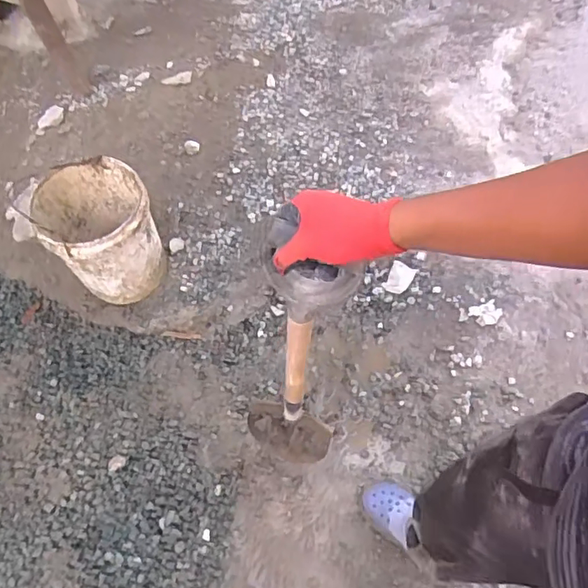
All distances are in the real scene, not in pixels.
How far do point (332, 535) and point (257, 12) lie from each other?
203.2 centimetres

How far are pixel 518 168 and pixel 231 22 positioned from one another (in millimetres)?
1295

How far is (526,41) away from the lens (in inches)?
80.53

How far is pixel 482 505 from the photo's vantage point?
2.231 feet

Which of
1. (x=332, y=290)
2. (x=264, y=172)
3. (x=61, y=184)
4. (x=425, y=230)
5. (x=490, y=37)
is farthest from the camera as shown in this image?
(x=490, y=37)

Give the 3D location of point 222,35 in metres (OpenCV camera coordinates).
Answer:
(-0.288, -1.047, 2.115)

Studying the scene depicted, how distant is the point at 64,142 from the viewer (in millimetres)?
1793

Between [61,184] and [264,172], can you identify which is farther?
[264,172]

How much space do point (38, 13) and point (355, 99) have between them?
3.608 ft

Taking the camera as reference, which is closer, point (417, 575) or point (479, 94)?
point (417, 575)

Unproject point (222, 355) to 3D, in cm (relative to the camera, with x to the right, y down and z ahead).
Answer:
(-22.4, 19.4, 163.4)

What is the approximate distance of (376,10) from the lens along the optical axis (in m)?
2.233

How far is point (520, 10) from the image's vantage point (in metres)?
2.094

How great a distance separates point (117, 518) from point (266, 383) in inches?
21.20

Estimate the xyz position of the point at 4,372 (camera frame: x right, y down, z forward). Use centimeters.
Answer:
(-83.4, 22.5, 150.6)

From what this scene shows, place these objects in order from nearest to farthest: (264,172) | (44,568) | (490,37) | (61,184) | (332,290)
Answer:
(332,290) → (44,568) → (61,184) → (264,172) → (490,37)

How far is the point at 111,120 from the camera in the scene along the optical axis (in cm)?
184.4

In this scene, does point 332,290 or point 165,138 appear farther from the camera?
point 165,138

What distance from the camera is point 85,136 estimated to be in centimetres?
181.3

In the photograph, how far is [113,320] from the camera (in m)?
1.623

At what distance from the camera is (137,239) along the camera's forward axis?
1.396m

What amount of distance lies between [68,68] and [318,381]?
4.649 ft

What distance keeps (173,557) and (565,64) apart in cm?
213.8
